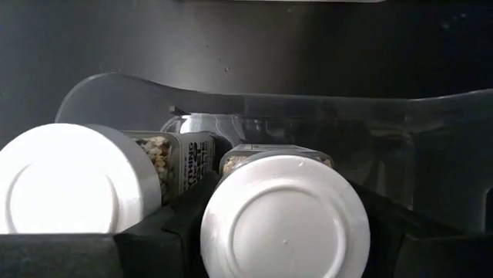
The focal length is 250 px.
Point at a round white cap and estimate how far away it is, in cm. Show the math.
Location: (285, 230)
Opposite edges: (203, 216), (366, 216)
Apparent size = 366 - 203 = 163 px
Real size: about 4.3 cm
Depth = focal length * real size / apparent size = 250 * 4.3 / 163 = 6.6 cm
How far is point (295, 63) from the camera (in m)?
0.176
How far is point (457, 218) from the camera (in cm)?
17.3
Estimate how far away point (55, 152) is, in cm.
6.4
